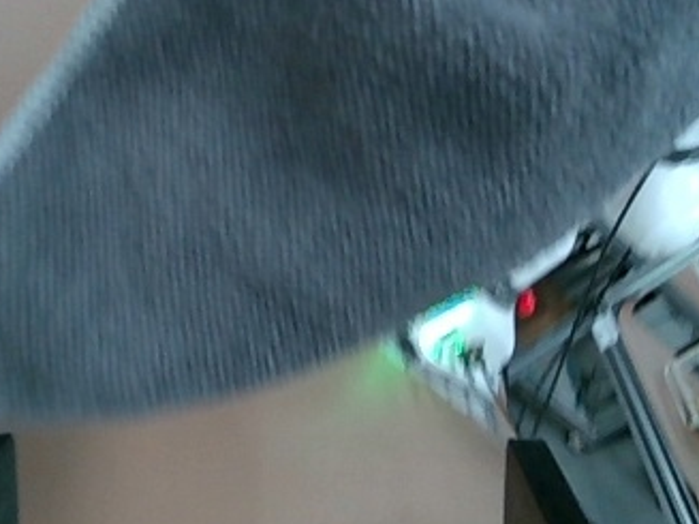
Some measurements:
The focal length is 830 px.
Say the move that gets the fingers lined up with the towel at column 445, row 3. Reply in plain English.
Answer:
Getting the TCP in line with the towel takes 34 millimeters to the right and 88 millimeters up.
Distance of the towel from the lens? Reply in plain English.
Answer:
Along the camera's viewing axis, the towel is 150 millimeters out.
